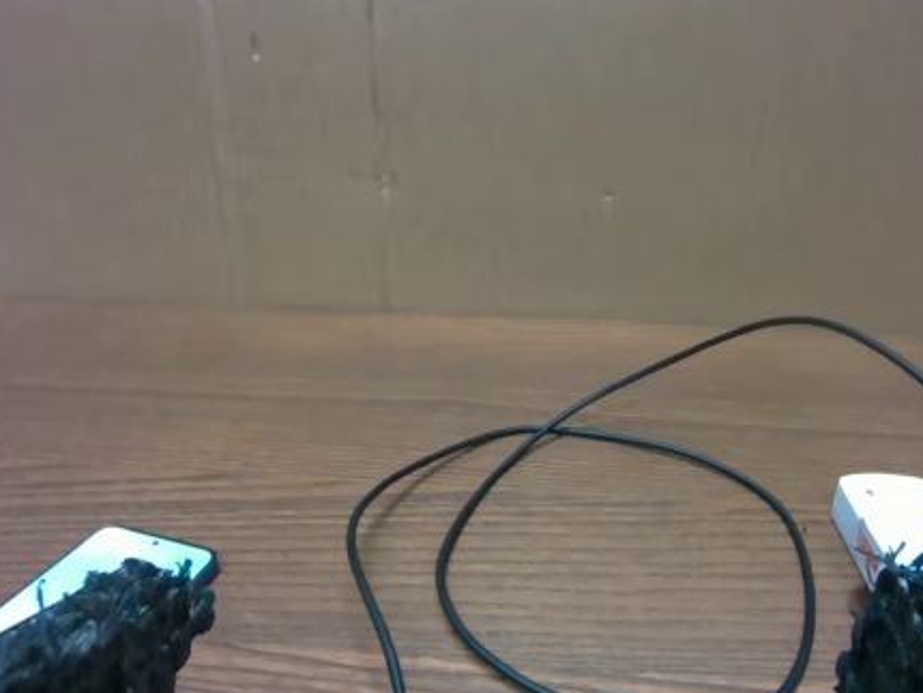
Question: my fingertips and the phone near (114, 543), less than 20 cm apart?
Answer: No

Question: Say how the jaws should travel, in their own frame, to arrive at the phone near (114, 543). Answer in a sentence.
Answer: The hand-frame displacement from the fingertips to the phone near (114, 543) is 215 mm to the left, 170 mm down and 207 mm forward.

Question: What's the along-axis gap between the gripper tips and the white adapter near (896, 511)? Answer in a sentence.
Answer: In the gripper's forward direction, the gap from the tips to the white adapter near (896, 511) measures 184 mm.

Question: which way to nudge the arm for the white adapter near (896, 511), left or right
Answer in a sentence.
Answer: To grasp the white adapter near (896, 511), the jaws have to slide right.

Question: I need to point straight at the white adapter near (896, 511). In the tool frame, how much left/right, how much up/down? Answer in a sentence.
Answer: Aligning the claw with the white adapter near (896, 511) in gripper coordinates takes 165 mm to the right and 128 mm down.

